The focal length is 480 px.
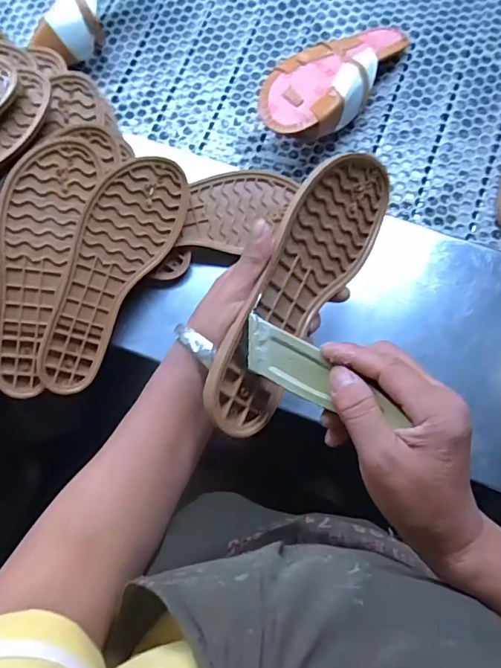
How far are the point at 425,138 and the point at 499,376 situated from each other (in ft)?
0.94

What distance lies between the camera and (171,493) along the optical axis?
0.33 m

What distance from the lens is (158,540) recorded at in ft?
1.07

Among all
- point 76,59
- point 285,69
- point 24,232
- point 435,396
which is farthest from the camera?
point 76,59

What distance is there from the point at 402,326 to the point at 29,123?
423 mm

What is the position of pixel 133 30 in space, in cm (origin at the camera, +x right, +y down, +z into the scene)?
(-14.9, -38.5, 61.4)

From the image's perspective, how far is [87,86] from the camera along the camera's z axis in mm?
499

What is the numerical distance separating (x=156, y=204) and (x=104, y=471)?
281 mm

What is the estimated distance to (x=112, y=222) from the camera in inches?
18.72

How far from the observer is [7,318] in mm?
466

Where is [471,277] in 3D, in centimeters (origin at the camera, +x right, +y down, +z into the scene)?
(23.1, -5.9, 50.5)

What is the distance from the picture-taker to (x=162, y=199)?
0.49m

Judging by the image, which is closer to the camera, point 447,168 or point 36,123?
point 36,123

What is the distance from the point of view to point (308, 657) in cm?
20.0

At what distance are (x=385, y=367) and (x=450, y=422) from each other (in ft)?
0.14

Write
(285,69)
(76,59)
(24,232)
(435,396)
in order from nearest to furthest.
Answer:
(435,396) → (24,232) → (285,69) → (76,59)

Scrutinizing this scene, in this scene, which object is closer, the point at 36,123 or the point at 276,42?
the point at 36,123

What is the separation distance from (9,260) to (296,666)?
1.359 ft

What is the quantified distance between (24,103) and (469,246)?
1.551 ft

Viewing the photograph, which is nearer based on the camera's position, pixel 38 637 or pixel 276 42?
pixel 38 637

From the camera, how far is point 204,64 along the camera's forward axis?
0.60 m

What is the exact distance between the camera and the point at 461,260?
1.684 feet

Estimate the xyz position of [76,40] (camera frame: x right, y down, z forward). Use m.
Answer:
(-0.201, -0.340, 0.561)
